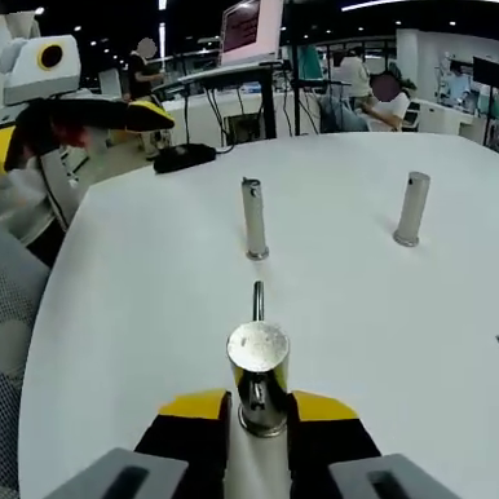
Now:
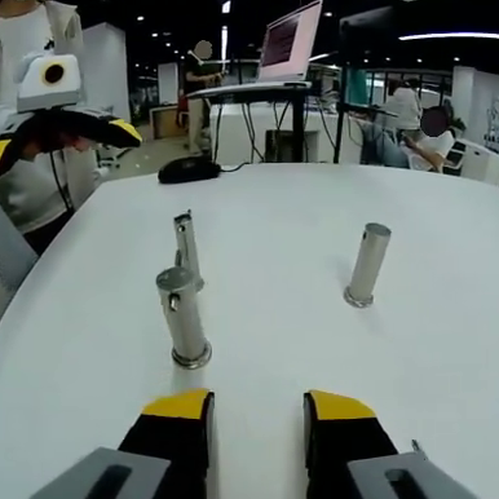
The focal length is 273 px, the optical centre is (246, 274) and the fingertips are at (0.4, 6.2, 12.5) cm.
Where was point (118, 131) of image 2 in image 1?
[142, 112]
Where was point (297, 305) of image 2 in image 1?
[361, 253]
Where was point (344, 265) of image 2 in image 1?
[380, 216]
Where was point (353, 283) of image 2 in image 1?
[401, 226]
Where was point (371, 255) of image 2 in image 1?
[417, 198]
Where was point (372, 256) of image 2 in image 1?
[418, 199]
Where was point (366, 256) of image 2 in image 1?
[412, 199]
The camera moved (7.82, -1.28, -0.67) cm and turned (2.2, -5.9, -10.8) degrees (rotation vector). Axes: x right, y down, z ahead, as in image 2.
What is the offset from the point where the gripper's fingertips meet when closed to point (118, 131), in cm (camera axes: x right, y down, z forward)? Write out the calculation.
Same point in image 1: (142, 112)
Lens distortion: too large to triangulate
Depth by eye ≈ 21.9 cm
Right of the camera ≈ -12.5 cm
Down from the camera ≈ -14.0 cm
From the fingertips = (right, down, depth) − fingertips = (-12.5, -14.0, 21.9) − (0.4, 6.2, 12.5) = (-12.9, -20.2, 9.4) cm
Would the fingertips close on that exact spot? no
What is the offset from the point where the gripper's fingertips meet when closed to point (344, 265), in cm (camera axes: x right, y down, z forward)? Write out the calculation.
Same point in image 1: (380, 216)
Lens distortion: too large to triangulate
Depth by eye ≈ 24.9 cm
Right of the camera ≈ 9.4 cm
Down from the camera ≈ -0.9 cm
From the fingertips = (right, down, depth) − fingertips = (9.4, -0.9, 24.9) − (0.4, 6.2, 12.5) = (9.0, -7.1, 12.4) cm
Would the fingertips close on that exact spot? no
